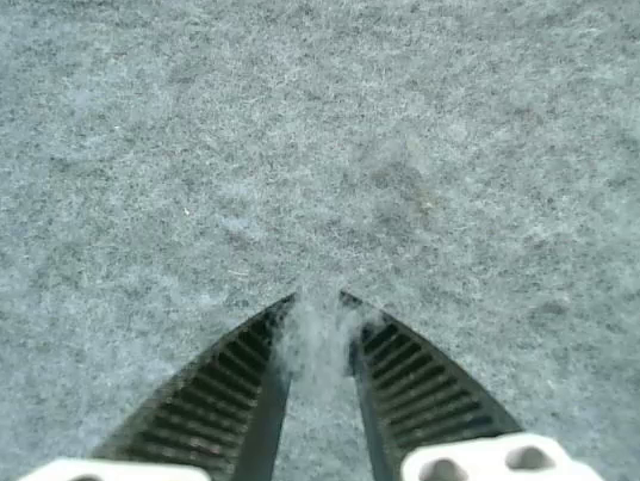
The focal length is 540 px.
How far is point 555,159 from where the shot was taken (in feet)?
0.51

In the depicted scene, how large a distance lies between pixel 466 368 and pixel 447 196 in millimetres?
49

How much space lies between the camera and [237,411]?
0.10 meters

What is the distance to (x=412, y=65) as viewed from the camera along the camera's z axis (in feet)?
0.56

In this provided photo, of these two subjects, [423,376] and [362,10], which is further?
[362,10]

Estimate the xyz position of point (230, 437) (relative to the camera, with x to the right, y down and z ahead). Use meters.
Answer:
(-0.015, 0.032, 0.090)

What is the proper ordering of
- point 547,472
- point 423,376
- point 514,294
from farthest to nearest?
point 514,294 → point 423,376 → point 547,472

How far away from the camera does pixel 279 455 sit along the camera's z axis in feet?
0.48

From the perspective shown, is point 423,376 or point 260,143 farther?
point 260,143

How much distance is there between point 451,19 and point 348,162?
59 mm

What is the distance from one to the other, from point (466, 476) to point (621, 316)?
0.303ft

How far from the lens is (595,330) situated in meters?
0.14

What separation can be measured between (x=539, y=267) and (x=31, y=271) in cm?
15.0

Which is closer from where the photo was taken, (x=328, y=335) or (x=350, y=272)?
(x=328, y=335)

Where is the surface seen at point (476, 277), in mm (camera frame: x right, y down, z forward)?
(44, 10, 151)

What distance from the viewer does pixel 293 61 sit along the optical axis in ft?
0.57

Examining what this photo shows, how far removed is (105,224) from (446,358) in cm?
11.3

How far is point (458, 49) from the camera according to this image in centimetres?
16.9

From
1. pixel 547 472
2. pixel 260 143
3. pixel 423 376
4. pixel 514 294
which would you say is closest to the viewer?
pixel 547 472

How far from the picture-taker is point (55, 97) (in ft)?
0.60

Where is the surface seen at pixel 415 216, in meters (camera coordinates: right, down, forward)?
(0.028, -0.007, 0.157)

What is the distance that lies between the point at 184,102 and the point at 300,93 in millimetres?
38

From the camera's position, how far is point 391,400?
9.9 centimetres
